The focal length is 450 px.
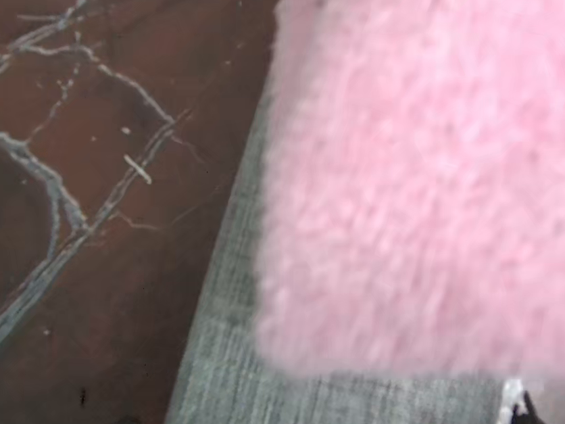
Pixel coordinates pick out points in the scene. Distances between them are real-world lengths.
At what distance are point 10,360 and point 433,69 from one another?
0.379 ft

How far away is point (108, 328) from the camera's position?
0.387ft

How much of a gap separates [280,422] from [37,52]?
0.347ft

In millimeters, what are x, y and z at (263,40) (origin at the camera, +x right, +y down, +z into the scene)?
(-5, -44, 123)

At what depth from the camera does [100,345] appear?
11.8 cm

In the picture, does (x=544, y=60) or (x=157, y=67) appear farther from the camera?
(x=157, y=67)

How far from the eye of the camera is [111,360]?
117 millimetres

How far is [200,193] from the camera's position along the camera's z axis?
120 millimetres

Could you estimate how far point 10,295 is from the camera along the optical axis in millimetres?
119

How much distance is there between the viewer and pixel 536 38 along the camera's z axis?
0.152 feet

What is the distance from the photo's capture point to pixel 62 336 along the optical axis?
118 millimetres

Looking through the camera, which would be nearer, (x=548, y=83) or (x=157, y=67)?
(x=548, y=83)

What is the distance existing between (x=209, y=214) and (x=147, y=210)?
0.051 ft

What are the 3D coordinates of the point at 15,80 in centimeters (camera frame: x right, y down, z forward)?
(-6.8, -3.2, 12.3)

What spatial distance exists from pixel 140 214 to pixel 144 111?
2.5 centimetres

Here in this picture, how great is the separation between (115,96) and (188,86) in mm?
19

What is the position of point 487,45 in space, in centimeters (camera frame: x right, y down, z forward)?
(2.3, -1.8, 4.8)

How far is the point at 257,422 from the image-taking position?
0.266 feet

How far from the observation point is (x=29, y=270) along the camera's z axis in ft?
0.391

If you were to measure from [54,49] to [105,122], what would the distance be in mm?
23
